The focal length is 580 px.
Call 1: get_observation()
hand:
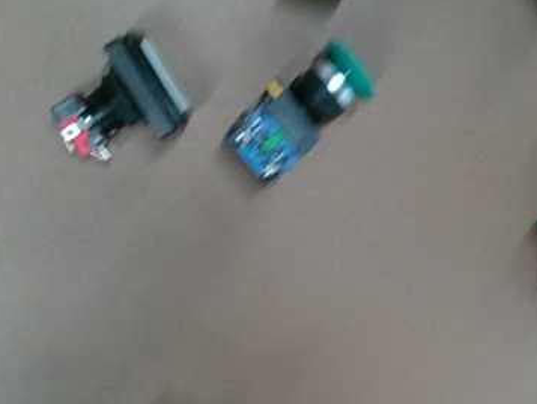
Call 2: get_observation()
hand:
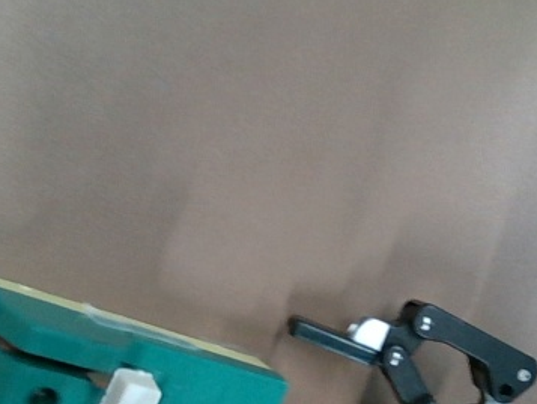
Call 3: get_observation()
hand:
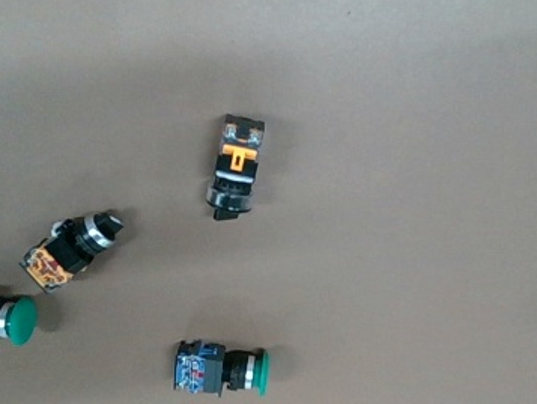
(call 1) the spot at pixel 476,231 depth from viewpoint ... 0.370 m
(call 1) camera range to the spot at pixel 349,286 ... 0.364 m
